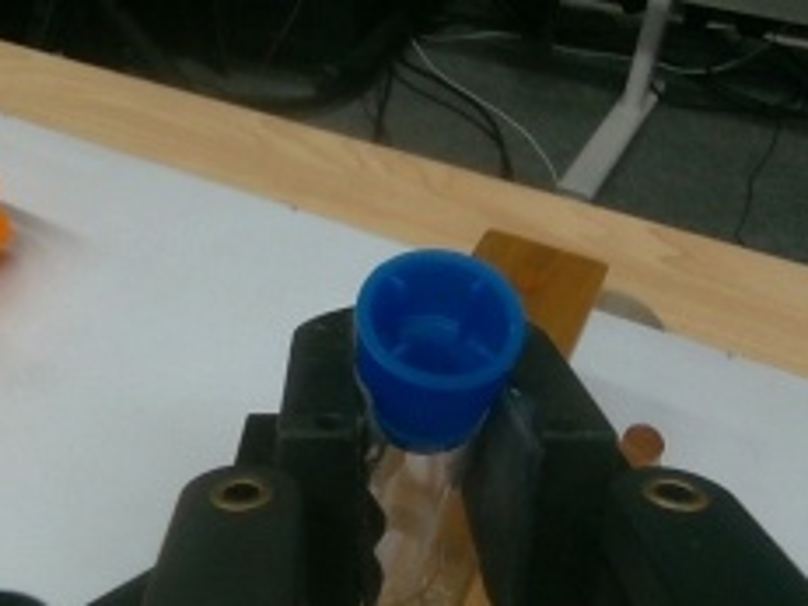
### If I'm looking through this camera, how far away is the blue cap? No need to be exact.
about 4 in

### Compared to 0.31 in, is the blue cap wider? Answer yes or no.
yes

